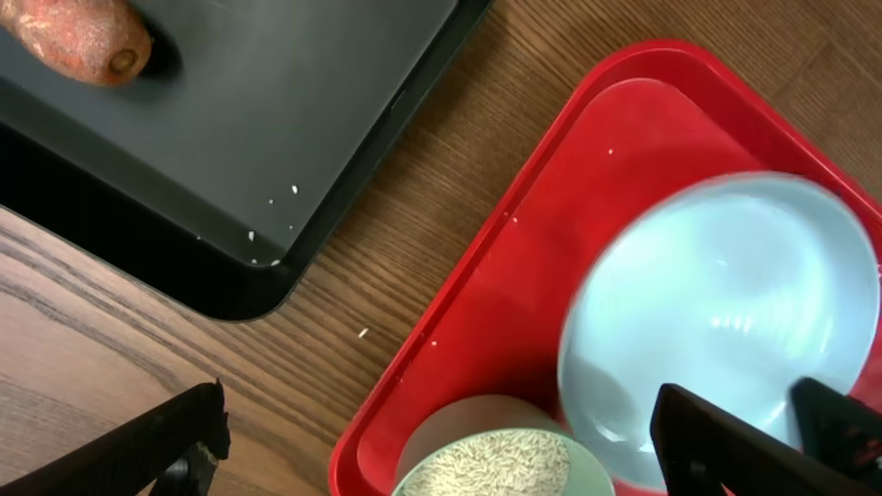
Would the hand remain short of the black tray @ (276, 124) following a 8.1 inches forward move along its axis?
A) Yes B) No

B

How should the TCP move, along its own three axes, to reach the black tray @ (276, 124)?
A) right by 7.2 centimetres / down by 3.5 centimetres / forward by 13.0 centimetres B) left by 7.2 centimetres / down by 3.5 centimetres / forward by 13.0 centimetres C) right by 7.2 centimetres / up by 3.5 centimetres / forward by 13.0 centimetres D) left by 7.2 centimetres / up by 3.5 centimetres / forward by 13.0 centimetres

D

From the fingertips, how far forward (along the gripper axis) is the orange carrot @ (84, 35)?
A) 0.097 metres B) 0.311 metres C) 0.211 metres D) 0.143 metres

A

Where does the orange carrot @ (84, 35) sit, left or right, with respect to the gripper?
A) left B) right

A

